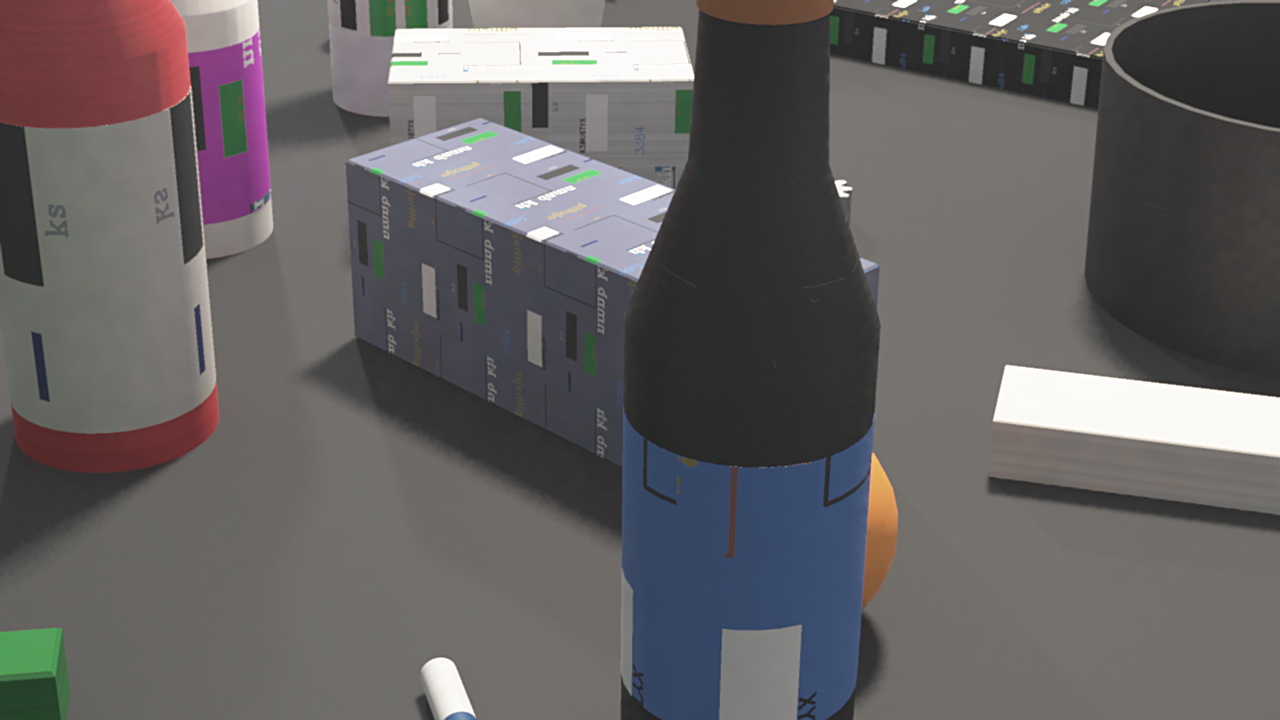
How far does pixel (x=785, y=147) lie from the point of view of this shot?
45.9 centimeters

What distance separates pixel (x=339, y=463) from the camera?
71.2 centimeters

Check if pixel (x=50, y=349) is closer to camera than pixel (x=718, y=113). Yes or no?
no

